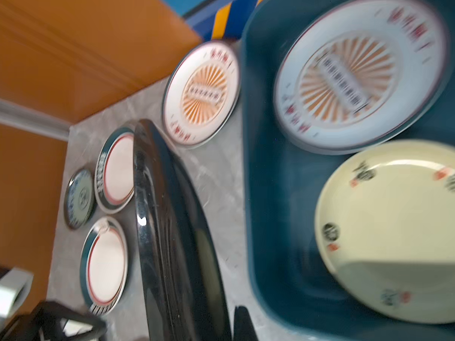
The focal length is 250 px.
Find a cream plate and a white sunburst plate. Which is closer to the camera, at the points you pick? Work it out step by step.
Cream plate: at (421, 224), depth ≈ 23.2 cm
White sunburst plate: at (361, 77), depth ≈ 27.9 cm
Comparison: 23.2 < 27.9
Closer: cream plate
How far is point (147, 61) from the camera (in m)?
0.513
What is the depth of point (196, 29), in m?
0.429
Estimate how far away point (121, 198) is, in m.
0.545
